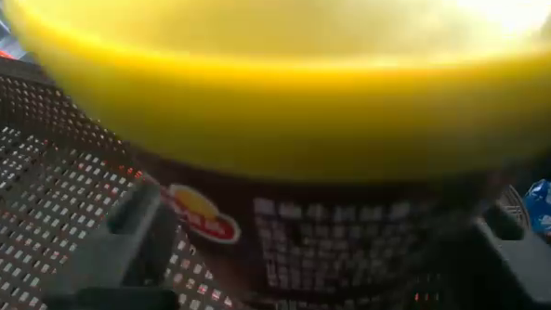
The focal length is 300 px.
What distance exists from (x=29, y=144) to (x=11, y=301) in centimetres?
16.8

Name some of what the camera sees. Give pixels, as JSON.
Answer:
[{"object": "yellow lid", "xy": [289, 112]}]

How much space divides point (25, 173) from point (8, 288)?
116 mm

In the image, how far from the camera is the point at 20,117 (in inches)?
12.94

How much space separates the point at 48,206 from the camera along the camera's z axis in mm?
284

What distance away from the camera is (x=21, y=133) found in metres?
0.344

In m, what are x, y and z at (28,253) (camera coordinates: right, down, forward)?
(-0.211, 0.085, 0.260)

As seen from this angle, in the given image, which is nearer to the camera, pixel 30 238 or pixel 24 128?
pixel 30 238

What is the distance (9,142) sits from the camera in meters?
0.337

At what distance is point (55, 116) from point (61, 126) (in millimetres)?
11

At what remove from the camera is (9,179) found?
1.008 feet

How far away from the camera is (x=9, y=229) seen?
0.275 metres

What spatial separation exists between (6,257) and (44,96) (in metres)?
0.144

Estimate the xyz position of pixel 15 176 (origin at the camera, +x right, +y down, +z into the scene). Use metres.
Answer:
(-0.262, 0.022, 0.309)

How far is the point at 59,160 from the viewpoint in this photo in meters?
0.314

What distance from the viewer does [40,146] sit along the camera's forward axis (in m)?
0.329

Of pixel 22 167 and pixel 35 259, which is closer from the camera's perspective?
pixel 35 259
